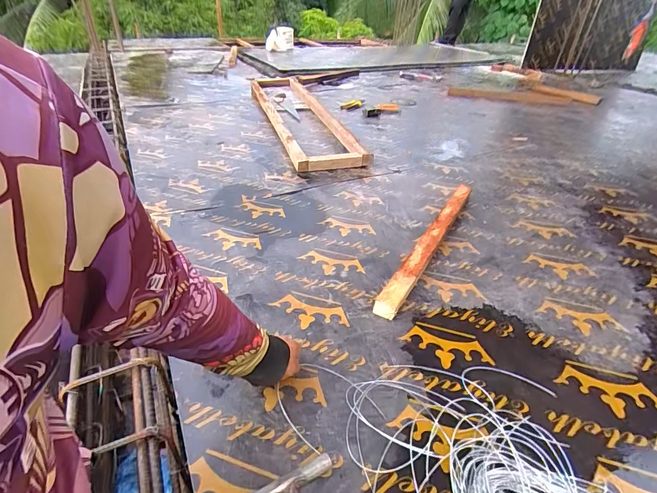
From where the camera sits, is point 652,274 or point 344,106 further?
point 344,106

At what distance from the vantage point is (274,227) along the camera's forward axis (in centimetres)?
100.9

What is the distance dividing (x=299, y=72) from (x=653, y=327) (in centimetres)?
222.6

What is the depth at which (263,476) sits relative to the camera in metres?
0.49

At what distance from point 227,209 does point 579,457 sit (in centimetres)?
96.2

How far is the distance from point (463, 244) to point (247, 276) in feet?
1.91

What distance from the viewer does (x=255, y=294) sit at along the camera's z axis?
78.7 cm

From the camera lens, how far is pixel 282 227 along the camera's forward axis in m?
1.02

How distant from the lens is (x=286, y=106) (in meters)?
1.90

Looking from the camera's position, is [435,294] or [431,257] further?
[431,257]

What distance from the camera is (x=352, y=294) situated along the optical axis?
0.80 metres

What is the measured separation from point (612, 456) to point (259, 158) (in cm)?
126.9

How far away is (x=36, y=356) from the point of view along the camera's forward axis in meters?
0.15

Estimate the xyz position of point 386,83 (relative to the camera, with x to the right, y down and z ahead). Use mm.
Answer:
(379, -1088, 2360)

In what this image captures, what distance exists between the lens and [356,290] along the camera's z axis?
0.81 meters

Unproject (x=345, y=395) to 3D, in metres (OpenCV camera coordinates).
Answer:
(0.028, 0.247, 0.604)

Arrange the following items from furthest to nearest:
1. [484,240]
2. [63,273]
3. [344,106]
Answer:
[344,106]
[484,240]
[63,273]

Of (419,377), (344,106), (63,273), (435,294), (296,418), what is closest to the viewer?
(63,273)

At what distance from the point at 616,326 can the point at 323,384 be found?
0.63 m

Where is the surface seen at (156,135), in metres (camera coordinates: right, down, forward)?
(-0.784, -0.510, 1.580)

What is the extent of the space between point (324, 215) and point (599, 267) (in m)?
0.72

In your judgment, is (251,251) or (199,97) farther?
(199,97)

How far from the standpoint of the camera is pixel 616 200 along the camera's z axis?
1219 millimetres
